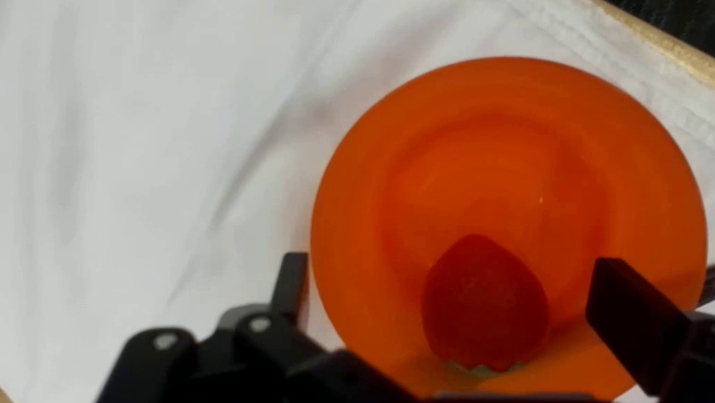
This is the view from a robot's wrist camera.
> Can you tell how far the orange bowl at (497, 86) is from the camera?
168 millimeters
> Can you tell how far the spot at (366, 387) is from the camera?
86 millimeters
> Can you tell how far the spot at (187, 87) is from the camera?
224 millimeters
